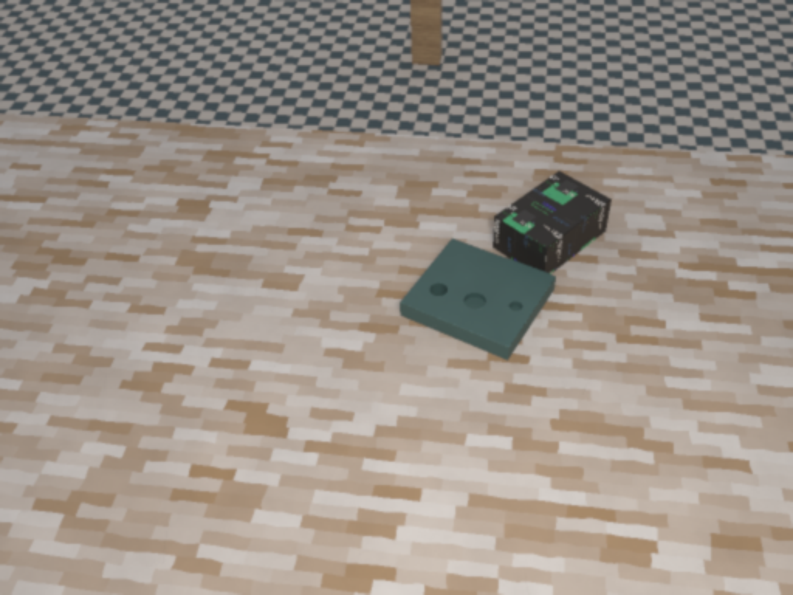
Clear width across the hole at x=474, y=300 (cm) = 2
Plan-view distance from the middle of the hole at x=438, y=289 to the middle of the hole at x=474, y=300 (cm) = 4
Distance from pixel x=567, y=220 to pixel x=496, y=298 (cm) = 10
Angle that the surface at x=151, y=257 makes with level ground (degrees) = 0
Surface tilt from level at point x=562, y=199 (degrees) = 0
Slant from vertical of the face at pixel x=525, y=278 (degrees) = 90
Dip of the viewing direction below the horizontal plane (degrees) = 46
